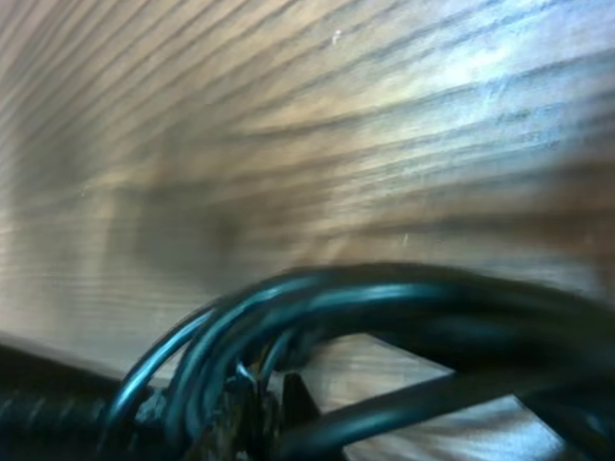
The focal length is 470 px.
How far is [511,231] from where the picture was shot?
0.112m

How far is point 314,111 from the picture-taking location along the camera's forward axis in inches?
5.14

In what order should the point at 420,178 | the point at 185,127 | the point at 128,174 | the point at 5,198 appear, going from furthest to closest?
the point at 5,198
the point at 128,174
the point at 185,127
the point at 420,178

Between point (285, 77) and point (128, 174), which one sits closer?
point (285, 77)

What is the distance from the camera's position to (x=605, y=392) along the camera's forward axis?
0.341ft

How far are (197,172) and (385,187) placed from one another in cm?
6.9

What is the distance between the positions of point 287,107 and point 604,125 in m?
0.077

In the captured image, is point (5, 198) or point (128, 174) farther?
point (5, 198)

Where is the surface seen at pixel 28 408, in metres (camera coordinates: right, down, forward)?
(-0.062, 0.040, 0.101)

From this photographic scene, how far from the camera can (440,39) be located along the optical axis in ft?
0.357

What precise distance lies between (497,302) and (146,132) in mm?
129

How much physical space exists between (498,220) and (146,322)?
0.149 metres

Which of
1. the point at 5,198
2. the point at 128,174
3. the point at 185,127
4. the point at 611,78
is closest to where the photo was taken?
the point at 611,78

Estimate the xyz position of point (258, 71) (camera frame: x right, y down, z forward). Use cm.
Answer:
(-1.5, -4.7, 13.7)

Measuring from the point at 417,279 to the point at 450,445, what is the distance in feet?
0.162

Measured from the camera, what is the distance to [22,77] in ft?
0.674

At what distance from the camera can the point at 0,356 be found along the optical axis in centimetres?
10.7

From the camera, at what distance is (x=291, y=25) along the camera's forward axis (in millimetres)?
127

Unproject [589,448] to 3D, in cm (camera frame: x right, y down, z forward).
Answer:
(6.3, 4.9, 11.0)

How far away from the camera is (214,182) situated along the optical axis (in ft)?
0.515

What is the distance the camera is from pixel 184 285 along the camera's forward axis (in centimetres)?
17.9

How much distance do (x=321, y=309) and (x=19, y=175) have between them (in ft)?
0.601
